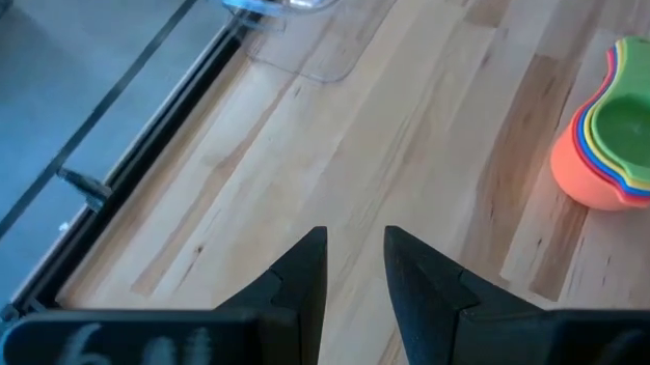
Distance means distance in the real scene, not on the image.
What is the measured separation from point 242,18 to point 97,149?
5.114 feet

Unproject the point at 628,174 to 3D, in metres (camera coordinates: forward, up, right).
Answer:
(0.218, 0.005, 0.201)

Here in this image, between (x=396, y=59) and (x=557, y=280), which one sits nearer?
(x=557, y=280)

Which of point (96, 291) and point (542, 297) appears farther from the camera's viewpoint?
point (96, 291)

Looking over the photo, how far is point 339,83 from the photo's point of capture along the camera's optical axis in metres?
0.37

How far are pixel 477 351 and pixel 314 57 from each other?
38.2 cm

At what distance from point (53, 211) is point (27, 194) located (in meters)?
0.22

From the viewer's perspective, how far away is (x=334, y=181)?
32.8cm

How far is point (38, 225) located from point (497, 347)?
2.02 meters

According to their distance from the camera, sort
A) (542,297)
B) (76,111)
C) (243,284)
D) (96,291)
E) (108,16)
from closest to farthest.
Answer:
(542,297), (243,284), (96,291), (76,111), (108,16)

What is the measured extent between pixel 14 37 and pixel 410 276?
2.99 metres

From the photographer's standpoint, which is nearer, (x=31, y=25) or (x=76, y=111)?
(x=76, y=111)

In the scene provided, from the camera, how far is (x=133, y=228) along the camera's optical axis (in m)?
0.35

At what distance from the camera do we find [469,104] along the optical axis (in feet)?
1.09

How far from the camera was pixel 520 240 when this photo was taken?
0.28 meters

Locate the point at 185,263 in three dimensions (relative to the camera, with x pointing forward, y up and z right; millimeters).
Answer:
(324, -78, -134)

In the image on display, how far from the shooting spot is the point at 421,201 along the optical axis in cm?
30.4

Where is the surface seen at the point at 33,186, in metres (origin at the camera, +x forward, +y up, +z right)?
(1.656, -0.018, -1.433)

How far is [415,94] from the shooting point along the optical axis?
0.35 metres

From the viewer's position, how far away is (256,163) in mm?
352

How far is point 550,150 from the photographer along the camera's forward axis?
299 millimetres

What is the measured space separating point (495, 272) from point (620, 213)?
0.11 m

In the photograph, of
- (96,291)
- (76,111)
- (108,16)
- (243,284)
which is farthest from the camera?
(108,16)
